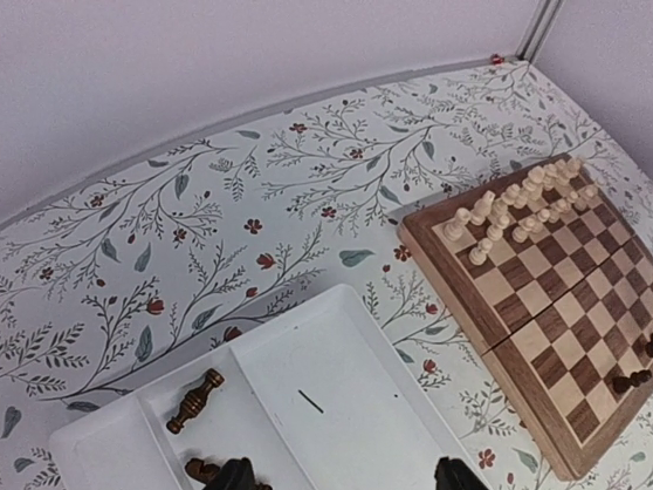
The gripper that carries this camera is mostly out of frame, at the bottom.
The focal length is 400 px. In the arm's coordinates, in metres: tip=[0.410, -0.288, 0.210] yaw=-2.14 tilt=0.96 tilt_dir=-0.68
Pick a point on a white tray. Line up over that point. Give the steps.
White tray: at (349, 463)
Going straight down, the gripper lands at: (305, 478)
Gap right in the image ≈ 0.033 m
Gap up in the image ≈ 0.013 m
Image right, in the arm's axes = (cos(yaw), sin(yaw)) = (cos(-2.14), sin(-2.14)) = (-0.539, -0.842)
Image up, in the arm's axes = (-sin(yaw), cos(yaw)) = (0.842, -0.539)
Move = gap right × image right + gap up × image up = 0.033 × (-0.539, -0.842) + 0.013 × (0.842, -0.539) = (-0.007, -0.035) m
Target = tip + move = (0.410, -0.288) + (-0.007, -0.035) = (0.403, -0.323) m
Length of the move = √((-0.007)² + (-0.035)²) = 0.036 m
Lined up already (within 0.02 m)? 0.036 ≥ 0.02, so no
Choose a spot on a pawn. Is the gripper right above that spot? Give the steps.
Pawn: at (479, 254)
Going straight down, the gripper lands at: (305, 478)
Gap right in the image ≈ 0.147 m
Gap up in the image ≈ 0.184 m
Image right, in the arm's axes = (cos(yaw), sin(yaw)) = (cos(-2.14), sin(-2.14)) = (-0.539, -0.842)
Image up, in the arm's axes = (-sin(yaw), cos(yaw)) = (0.842, -0.539)
Move = gap right × image right + gap up × image up = 0.147 × (-0.539, -0.842) + 0.184 × (0.842, -0.539) = (0.076, -0.223) m
Target = tip + move = (0.410, -0.288) + (0.076, -0.223) = (0.486, -0.511) m
Length of the move = √(0.076² + (-0.223)²) = 0.236 m
Lined up (within 0.02 m)? 0.236 ≥ 0.02, so no
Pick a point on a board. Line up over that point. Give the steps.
Board: at (562, 307)
Going straight down, the gripper lands at: (305, 478)
Gap right in the image ≈ 0.235 m
Gap up in the image ≈ 0.140 m
Image right, in the arm's axes = (cos(yaw), sin(yaw)) = (cos(-2.14), sin(-2.14)) = (-0.539, -0.842)
Image up, in the arm's axes = (-sin(yaw), cos(yaw)) = (0.842, -0.539)
Move = gap right × image right + gap up × image up = 0.235 × (-0.539, -0.842) + 0.140 × (0.842, -0.539) = (-0.009, -0.273) m
Target = tip + move = (0.410, -0.288) + (-0.009, -0.273) = (0.401, -0.561) m
Length of the move = √((-0.009)² + (-0.273)²) = 0.273 m
Lined up already (within 0.02 m)? 0.273 ≥ 0.02, so no
